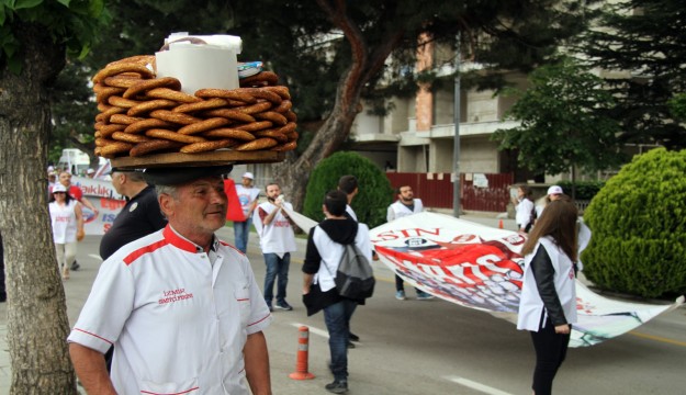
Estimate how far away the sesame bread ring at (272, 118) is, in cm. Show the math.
Edges: (259, 113), (286, 123)
Physical size ≈ 11.0 cm
Apparent size = √((286 − 259)² + (123 − 113)²) = 29 px
Focal length ≈ 710 px
Distance = focal length × physical size / apparent size = 710 × 11.0 / 29 = 269.3 cm
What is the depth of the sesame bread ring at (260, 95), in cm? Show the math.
Edges: (239, 88), (282, 101)
Physical size ≈ 16.7 cm
Apparent size = √((282 − 239)² + (101 − 88)²) = 45 px
Distance = focal length × physical size / apparent size = 710 × 16.7 / 45 = 263.5 cm
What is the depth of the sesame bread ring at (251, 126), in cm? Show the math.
Edges: (236, 129), (271, 122)
Physical size ≈ 12.8 cm
Apparent size = √((271 − 236)² + (129 − 122)²) = 36 px
Distance = focal length × physical size / apparent size = 710 × 12.8 / 36 = 252.4 cm
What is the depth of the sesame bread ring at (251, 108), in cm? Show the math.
Edges: (240, 111), (271, 102)
Physical size ≈ 11.7 cm
Apparent size = √((271 − 240)² + (111 − 102)²) = 32 px
Distance = focal length × physical size / apparent size = 710 × 11.7 / 32 = 259.6 cm
